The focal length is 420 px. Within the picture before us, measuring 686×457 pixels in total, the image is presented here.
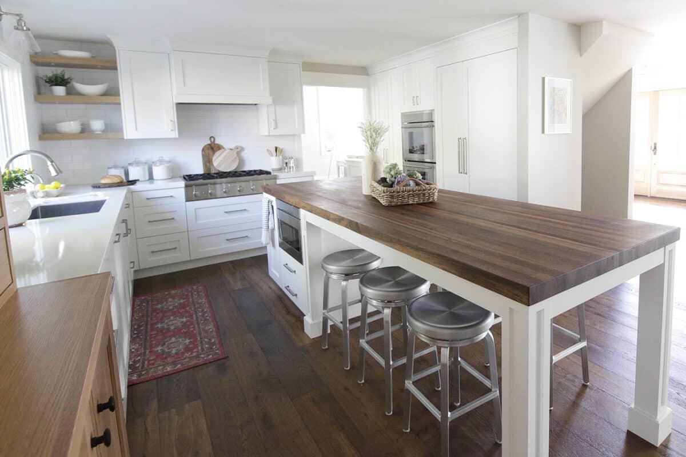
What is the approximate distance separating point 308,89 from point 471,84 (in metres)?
5.76

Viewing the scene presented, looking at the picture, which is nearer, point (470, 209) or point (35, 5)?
point (470, 209)

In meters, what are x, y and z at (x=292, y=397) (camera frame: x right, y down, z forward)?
(-0.27, 0.89, 2.21)

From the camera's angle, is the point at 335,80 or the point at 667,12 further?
the point at 335,80

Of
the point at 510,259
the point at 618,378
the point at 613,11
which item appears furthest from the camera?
the point at 613,11

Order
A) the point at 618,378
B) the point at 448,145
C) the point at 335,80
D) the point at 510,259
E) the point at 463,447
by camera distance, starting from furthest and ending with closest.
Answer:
1. the point at 335,80
2. the point at 448,145
3. the point at 618,378
4. the point at 463,447
5. the point at 510,259

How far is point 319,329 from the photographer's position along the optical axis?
289 cm

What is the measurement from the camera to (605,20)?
4.26 meters

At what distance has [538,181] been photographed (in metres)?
4.35

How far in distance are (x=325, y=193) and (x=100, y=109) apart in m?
3.21

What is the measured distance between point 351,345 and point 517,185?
2707 millimetres

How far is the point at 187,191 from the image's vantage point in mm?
4434

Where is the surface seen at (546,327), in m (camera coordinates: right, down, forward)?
(0.56, 0.27, 1.16)

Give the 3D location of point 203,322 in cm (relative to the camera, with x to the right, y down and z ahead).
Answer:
(-105, 71, 318)

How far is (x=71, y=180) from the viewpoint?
4.51m

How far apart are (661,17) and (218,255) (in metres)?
5.23

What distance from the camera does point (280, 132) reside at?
17.6 feet

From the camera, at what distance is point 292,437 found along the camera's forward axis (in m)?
1.92

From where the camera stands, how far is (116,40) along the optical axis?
13.7ft

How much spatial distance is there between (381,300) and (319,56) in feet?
14.3

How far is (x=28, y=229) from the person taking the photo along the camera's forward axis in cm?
212

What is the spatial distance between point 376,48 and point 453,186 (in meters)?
1.95
